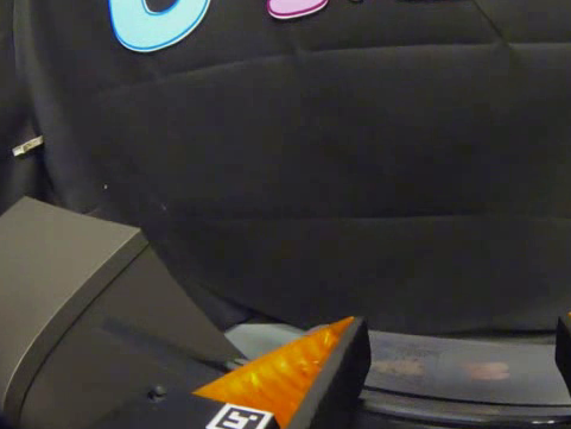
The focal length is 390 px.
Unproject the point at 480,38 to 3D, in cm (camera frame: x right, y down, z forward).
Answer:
(25.2, -28.4, 43.9)

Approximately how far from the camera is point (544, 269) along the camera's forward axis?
0.658 m

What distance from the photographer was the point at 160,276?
31.4 centimetres

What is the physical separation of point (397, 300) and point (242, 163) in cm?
49.4

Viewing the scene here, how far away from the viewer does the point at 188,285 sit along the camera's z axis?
3.877ft

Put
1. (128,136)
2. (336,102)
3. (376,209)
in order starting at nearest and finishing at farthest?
(336,102) < (376,209) < (128,136)

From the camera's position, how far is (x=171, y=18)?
2.068 feet

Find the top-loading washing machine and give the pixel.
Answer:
(452, 428)

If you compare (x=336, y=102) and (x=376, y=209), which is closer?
(x=336, y=102)

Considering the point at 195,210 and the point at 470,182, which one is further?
the point at 195,210

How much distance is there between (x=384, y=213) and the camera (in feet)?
2.337

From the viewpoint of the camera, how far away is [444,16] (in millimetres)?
442

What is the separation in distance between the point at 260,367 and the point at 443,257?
692 mm

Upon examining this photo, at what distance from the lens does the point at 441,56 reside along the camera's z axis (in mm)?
483

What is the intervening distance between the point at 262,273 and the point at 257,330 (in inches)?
13.56

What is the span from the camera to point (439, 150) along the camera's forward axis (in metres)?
0.581

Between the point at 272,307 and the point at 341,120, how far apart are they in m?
0.673

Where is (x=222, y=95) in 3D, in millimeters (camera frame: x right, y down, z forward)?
(-130, -236, 687)
